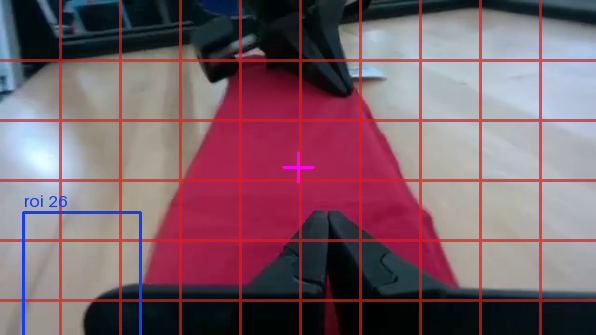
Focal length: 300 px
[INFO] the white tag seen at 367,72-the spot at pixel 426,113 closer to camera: the spot at pixel 426,113
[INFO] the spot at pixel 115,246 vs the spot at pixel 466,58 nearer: the spot at pixel 115,246
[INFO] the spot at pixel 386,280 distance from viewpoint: 6.0 cm
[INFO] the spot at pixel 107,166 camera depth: 19.9 cm
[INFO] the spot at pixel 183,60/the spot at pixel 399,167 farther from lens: the spot at pixel 183,60
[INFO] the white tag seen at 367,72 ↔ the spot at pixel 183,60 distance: 22.6 cm
